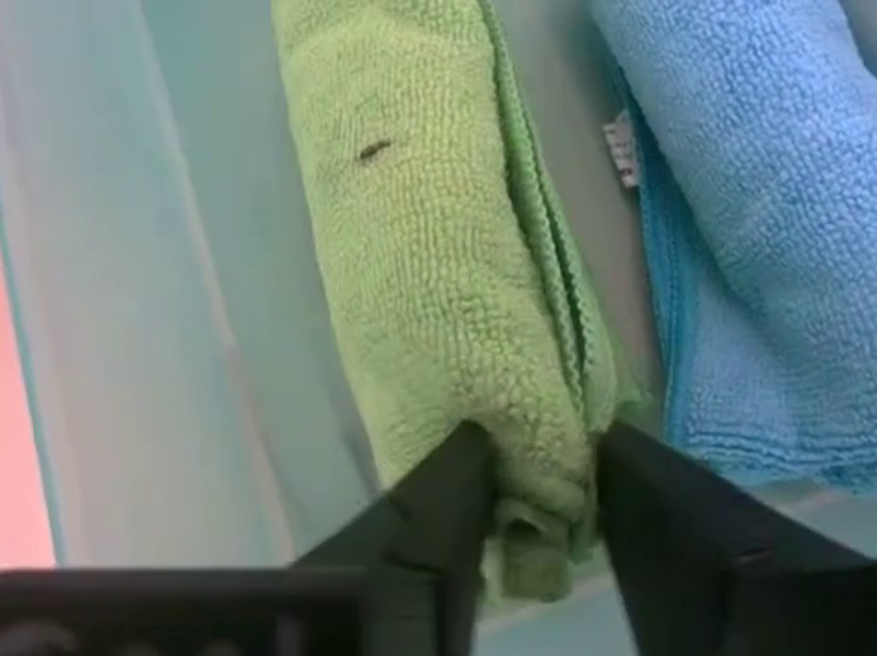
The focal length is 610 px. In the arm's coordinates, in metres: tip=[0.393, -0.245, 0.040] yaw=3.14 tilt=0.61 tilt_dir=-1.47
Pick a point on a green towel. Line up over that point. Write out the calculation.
Green towel: at (444, 278)
Going straight down, the gripper lands at: (535, 439)
Error right in the picture: about -0.017 m
Error up in the picture: about 0.030 m
Picture right, in the arm's axes = (cos(yaw), sin(yaw)) = (cos(3.14), sin(3.14)) = (-1.000, 0.002)
Picture up, in the arm's axes = (-sin(yaw), cos(yaw)) = (-0.002, -1.000)
Move = error right * picture right + error up * picture up = -0.017 * (-1.000, 0.002) + 0.030 * (-0.002, -1.000) = (0.017, -0.030) m
Goal = tip + move = (0.393, -0.245) + (0.017, -0.030) = (0.410, -0.275) m
Distance to move = sqrt(0.017^2 + (-0.030)^2) = 0.034 m
Lined up to begin with (within 0.02 m)? 0.034 >= 0.02, so no
